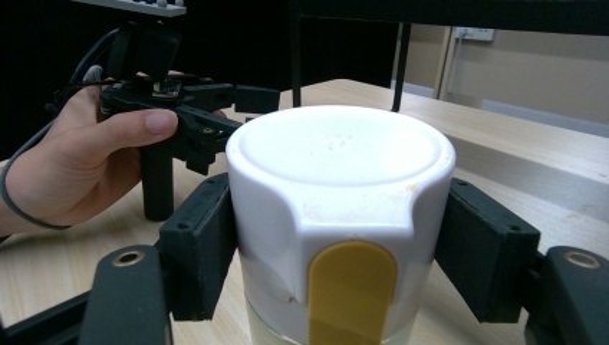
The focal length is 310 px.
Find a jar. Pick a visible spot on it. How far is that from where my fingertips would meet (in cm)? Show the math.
Where the fingertips would meet: at (328, 196), depth ≈ 11.2 cm
Jar: at (342, 187), depth ≈ 6.9 cm
Forward = object depth - fingertip depth = 6.9 - 11.2 = -4.3 cm
Right of the fingertips ≈ 0.0 cm
Down from the fingertips ≈ -0.5 cm
Total distance = √(forward² + right² + down²) = √((-4.3)² + 0.0² + (-0.5)²) = 4.3 cm
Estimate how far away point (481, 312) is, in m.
0.075
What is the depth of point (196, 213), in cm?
7.6
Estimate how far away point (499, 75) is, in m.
1.208
